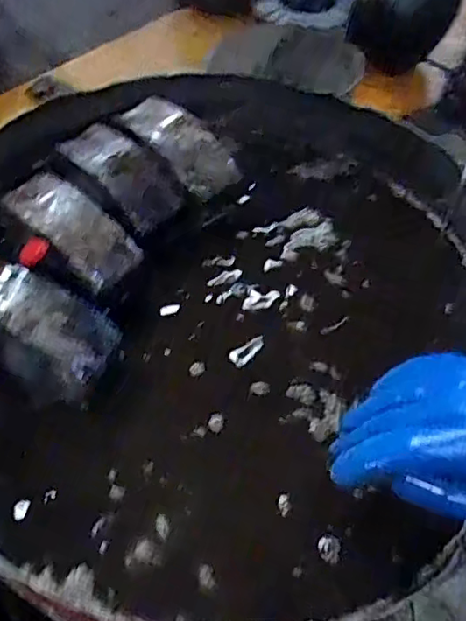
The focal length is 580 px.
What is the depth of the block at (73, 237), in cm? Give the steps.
Edge pixels: (25, 182), (125, 275)
Actual size ≈ 13.4 cm
Size in pixels = √((125 − 25)² + (275 − 182)²) = 137 px
Depth = focal length × actual size ÷ size in pixels = 580 × 13.4 ÷ 137 = 56.7 cm
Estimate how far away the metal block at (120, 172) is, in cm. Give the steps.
Edge pixels: (84, 130), (172, 218)
Actual size ≈ 13.1 cm
Size in pixels = √((172 − 84)² + (218 − 130)²) = 124 px
Depth = focal length × actual size ÷ size in pixels = 580 × 13.1 ÷ 124 = 61.3 cm
